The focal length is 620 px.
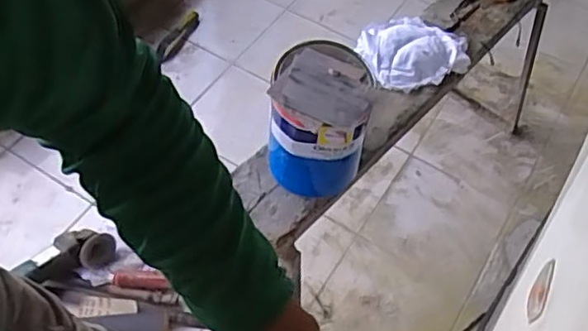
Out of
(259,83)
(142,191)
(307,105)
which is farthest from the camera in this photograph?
(259,83)

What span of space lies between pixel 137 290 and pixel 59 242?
22.5cm

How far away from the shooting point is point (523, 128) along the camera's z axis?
1901 millimetres

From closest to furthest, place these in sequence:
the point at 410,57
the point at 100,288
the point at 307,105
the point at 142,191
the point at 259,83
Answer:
the point at 142,191 → the point at 307,105 → the point at 410,57 → the point at 100,288 → the point at 259,83

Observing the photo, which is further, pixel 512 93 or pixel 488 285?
pixel 512 93

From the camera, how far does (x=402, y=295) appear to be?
4.919ft

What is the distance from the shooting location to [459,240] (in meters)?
1.620

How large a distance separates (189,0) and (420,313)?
1.433m

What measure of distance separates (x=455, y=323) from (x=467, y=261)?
188 millimetres

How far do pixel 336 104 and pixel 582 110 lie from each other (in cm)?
132.5

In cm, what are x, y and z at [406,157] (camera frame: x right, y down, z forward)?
(32.7, -2.3, 179.5)

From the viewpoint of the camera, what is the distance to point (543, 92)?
6.664 ft

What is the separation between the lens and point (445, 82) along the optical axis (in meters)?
1.306

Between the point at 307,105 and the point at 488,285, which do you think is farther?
the point at 488,285

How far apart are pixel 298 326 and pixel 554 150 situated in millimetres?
1599

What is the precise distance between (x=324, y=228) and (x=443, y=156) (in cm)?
44.2

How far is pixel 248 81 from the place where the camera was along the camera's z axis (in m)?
2.127

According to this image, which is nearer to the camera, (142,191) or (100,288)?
(142,191)

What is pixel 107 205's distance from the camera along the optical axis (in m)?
0.427

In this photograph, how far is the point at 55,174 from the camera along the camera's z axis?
172.1 centimetres

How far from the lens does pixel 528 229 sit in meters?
1.625

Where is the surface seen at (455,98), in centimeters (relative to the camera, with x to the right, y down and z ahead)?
(51.0, -21.2, 195.2)

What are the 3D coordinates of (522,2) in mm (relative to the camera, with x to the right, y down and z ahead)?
(549, -392, 1487)
